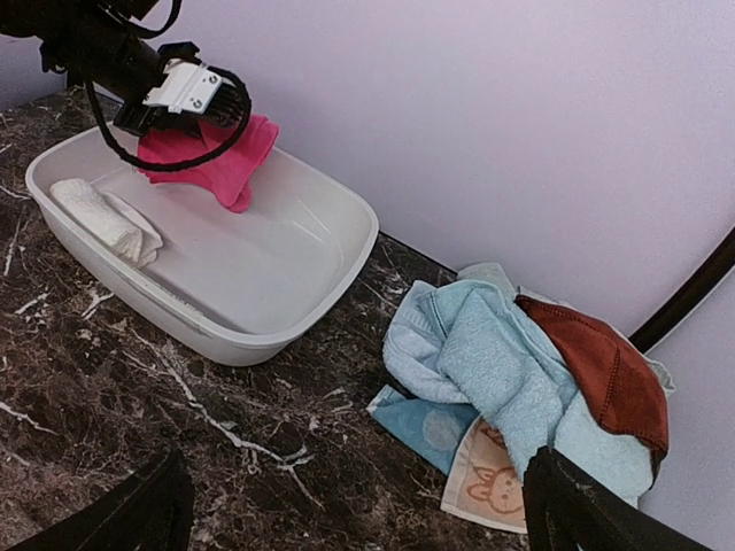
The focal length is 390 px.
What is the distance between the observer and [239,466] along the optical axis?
0.276 m

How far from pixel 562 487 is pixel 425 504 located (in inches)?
10.96

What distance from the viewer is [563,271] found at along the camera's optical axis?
0.554m

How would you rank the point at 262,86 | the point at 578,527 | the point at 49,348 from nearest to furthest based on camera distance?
the point at 578,527
the point at 49,348
the point at 262,86

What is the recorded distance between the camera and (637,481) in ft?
0.954

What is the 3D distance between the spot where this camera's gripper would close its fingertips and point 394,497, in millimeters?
253

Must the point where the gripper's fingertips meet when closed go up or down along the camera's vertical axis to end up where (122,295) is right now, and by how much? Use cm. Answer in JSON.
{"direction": "up", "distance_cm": 3.4}

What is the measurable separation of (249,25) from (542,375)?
0.590 m

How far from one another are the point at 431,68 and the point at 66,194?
1.501ft

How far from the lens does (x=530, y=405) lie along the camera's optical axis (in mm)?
293

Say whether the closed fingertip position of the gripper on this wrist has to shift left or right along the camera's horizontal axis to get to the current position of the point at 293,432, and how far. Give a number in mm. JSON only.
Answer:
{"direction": "left", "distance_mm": 55}

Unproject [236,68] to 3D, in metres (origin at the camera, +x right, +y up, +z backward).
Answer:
(-0.188, 0.323, -0.534)

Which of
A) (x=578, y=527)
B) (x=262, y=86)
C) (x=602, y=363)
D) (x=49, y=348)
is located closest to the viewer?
(x=578, y=527)

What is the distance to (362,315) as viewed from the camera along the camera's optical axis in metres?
0.448

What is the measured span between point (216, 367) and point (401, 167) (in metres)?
0.375

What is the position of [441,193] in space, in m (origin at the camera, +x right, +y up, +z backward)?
(0.123, 0.120, -0.553)

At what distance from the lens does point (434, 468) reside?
0.337m

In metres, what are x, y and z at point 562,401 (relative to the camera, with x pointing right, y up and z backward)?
(0.191, -0.116, -0.320)

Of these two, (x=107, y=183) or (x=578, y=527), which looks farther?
(x=107, y=183)

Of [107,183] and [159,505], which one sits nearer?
[159,505]

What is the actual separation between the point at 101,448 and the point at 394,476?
0.808 feet

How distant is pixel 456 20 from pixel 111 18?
0.389 m

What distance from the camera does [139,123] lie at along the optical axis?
30.7 centimetres

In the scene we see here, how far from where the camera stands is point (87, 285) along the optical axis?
32.9cm

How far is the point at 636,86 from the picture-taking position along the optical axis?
376 millimetres

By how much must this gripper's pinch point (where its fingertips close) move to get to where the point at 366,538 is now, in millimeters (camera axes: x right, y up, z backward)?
(8, -159, -174)

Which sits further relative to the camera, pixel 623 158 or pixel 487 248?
pixel 487 248
